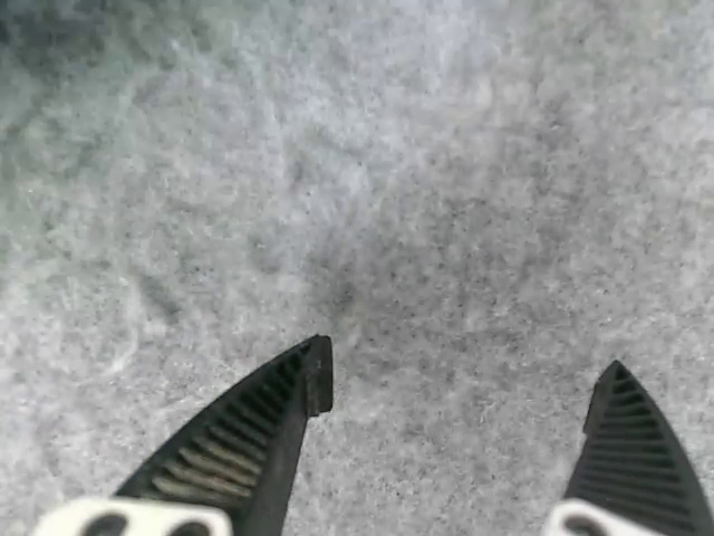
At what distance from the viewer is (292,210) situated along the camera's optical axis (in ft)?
0.430

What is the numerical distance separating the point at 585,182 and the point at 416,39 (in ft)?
0.195

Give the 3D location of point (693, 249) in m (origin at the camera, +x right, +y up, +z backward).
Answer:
(0.094, 0.005, -0.146)

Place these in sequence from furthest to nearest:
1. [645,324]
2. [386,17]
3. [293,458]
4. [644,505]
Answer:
[645,324], [386,17], [293,458], [644,505]

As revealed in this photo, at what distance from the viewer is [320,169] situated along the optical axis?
0.130 meters

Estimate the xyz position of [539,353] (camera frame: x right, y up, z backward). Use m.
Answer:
(0.050, -0.025, -0.146)

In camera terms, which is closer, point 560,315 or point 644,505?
point 644,505

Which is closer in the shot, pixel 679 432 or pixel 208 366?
pixel 208 366

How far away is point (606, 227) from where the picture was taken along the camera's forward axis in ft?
0.464

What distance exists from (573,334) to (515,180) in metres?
0.048

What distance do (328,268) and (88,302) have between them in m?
0.062

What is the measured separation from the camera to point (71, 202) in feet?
0.409

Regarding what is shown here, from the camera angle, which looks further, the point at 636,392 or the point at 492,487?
the point at 492,487

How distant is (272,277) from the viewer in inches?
5.26

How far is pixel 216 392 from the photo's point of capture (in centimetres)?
13.8

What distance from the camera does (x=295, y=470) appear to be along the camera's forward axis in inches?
4.15

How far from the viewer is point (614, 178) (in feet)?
0.457

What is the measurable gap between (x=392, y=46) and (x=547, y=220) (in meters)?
0.062

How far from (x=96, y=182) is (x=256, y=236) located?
4.0 cm

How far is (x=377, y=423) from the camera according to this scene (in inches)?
5.68

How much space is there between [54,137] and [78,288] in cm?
3.7

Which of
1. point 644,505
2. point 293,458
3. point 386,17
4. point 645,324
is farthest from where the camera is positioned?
point 645,324

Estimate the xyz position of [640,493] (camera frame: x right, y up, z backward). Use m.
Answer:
(0.044, -0.036, -0.081)
